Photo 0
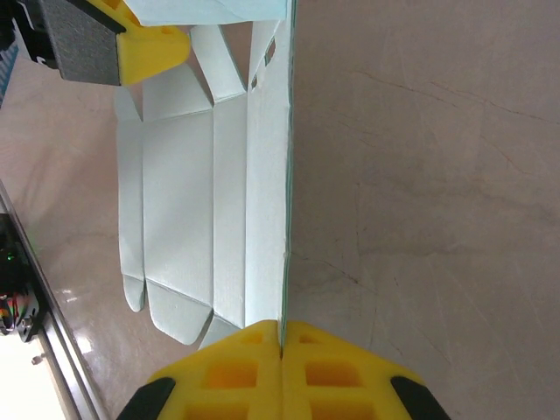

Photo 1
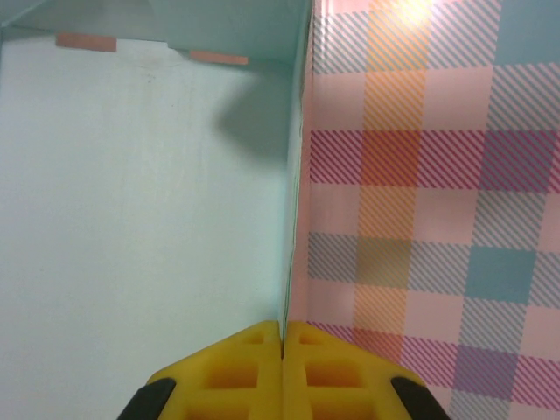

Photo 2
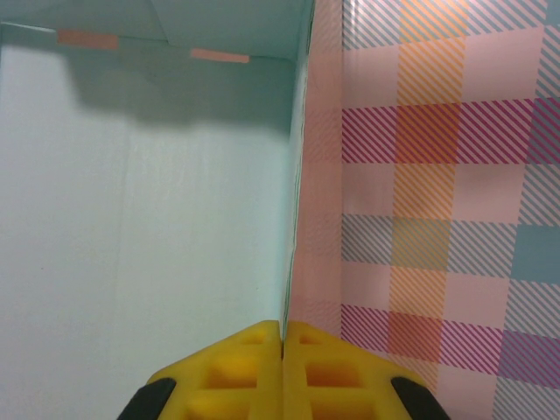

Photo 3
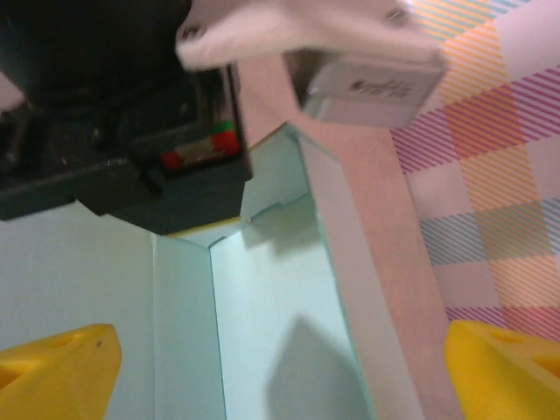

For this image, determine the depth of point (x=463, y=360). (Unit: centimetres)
8.6
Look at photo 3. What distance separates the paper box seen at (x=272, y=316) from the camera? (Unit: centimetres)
19.5
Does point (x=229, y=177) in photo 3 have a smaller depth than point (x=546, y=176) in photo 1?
Yes
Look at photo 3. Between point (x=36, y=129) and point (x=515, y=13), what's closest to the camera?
point (x=36, y=129)
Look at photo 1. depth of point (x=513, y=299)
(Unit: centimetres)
53.9
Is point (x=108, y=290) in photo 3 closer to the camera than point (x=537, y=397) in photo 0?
No
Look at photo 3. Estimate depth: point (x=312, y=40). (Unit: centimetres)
8.5
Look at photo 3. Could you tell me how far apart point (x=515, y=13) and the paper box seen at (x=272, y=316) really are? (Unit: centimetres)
51.7
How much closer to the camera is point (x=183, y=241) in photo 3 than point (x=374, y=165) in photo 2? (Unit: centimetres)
33.3
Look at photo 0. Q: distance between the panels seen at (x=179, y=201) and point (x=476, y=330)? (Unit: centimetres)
22.4
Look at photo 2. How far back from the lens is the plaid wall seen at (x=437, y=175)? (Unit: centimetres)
52.9
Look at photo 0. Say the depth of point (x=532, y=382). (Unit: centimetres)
15.4
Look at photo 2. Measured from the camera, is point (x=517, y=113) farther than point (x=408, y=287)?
No
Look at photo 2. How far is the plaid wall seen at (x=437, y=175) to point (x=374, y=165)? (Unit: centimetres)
9.6
